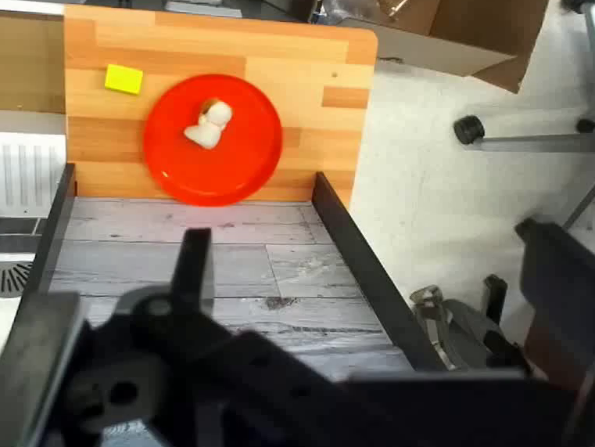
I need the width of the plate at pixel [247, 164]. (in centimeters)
18.1 centimetres.
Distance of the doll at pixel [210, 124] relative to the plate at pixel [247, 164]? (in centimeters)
8.8 centimetres.
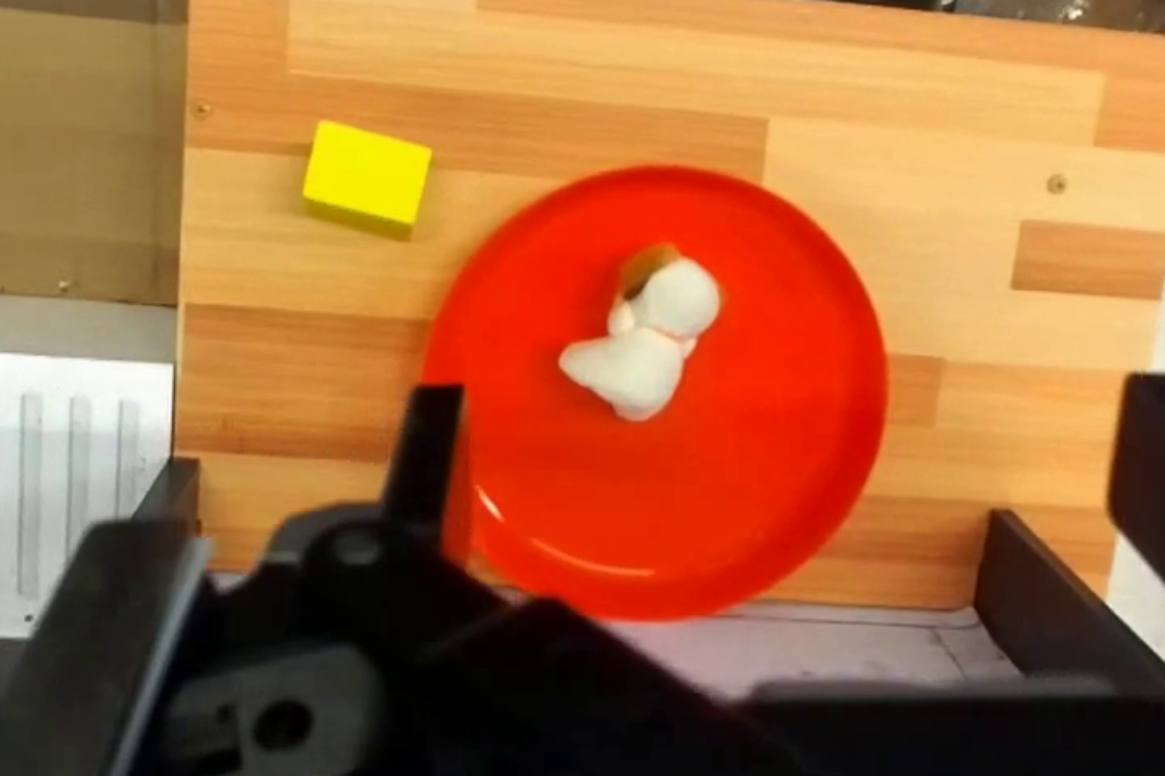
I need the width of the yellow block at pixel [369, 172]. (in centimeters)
4.3 centimetres.
